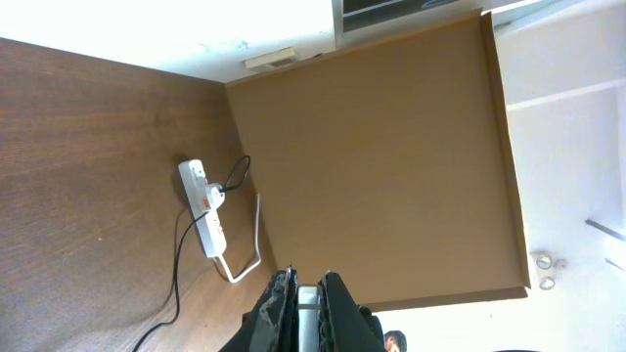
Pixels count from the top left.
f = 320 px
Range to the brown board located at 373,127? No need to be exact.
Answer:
96 centimeters.
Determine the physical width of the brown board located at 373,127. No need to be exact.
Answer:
76 centimeters.
